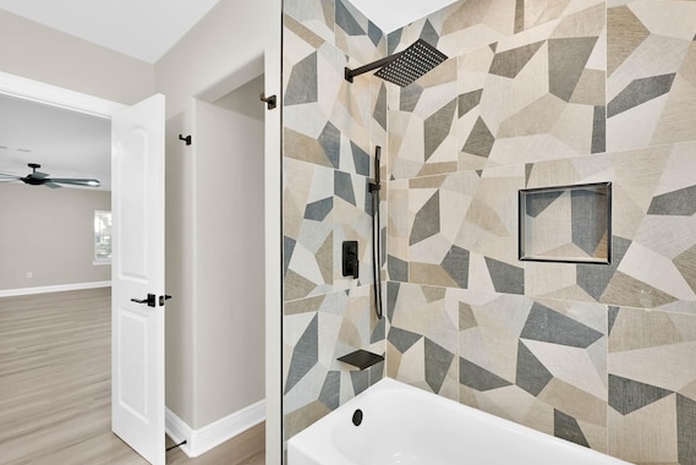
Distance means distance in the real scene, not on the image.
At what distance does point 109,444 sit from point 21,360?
2268 mm

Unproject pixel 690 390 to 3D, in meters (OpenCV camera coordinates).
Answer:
(1.27, 0.59, 1.14)

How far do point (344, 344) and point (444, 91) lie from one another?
4.95 feet

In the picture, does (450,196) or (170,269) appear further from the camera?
(170,269)

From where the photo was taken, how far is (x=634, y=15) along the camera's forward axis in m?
1.25

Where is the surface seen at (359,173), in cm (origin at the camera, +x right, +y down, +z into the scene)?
(7, -34, 186)

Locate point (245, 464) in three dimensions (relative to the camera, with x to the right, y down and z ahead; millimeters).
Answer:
(-617, 1399, 1926)

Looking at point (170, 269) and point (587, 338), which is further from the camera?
point (170, 269)

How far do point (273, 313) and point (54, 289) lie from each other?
334 inches

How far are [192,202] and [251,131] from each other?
0.67m

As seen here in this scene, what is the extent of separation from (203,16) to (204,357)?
6.73ft

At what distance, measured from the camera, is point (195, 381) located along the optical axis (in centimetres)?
203

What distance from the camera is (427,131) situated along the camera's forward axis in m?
1.83

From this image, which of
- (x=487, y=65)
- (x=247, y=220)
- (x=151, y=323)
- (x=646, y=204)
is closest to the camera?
(x=646, y=204)

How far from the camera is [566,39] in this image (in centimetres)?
139

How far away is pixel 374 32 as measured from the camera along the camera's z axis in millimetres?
1983

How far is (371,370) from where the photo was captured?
1.92 metres

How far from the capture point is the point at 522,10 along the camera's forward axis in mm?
1510

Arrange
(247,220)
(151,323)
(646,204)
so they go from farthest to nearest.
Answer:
(247,220), (151,323), (646,204)

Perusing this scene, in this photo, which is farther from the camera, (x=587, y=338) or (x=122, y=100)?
(x=122, y=100)

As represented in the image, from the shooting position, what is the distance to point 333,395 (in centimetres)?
167

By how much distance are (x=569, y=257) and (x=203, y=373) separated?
2.19m

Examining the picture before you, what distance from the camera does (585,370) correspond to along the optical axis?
135 cm
